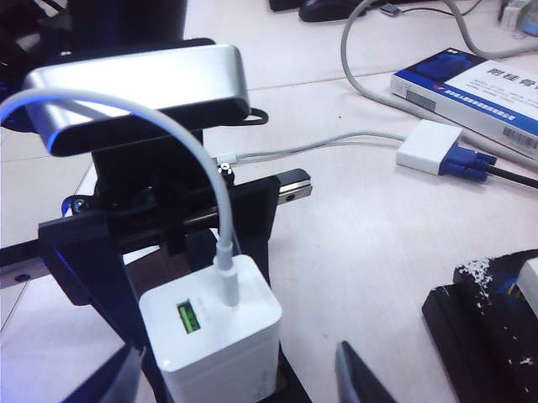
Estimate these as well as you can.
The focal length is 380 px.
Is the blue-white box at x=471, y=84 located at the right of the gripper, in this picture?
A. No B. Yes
B
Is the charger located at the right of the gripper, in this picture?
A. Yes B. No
B
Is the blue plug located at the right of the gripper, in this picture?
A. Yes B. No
A
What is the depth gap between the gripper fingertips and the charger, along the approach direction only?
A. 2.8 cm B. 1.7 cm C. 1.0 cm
A
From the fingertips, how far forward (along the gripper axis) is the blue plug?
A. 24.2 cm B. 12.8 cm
A
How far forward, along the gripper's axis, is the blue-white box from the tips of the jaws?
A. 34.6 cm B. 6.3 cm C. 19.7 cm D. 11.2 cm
A
